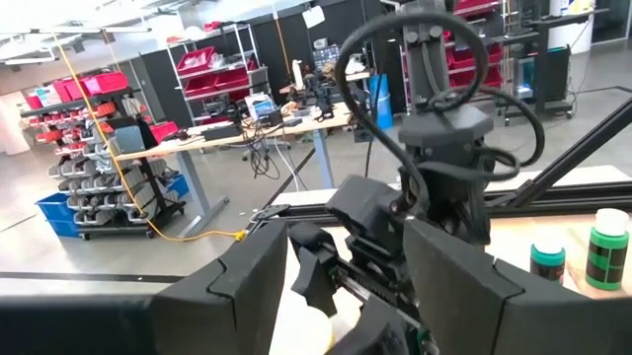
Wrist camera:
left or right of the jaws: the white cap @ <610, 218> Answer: right
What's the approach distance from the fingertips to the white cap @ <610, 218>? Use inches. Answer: 9.2 inches
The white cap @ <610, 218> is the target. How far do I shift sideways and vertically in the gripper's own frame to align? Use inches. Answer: right by 12.9 inches, then down by 4.4 inches
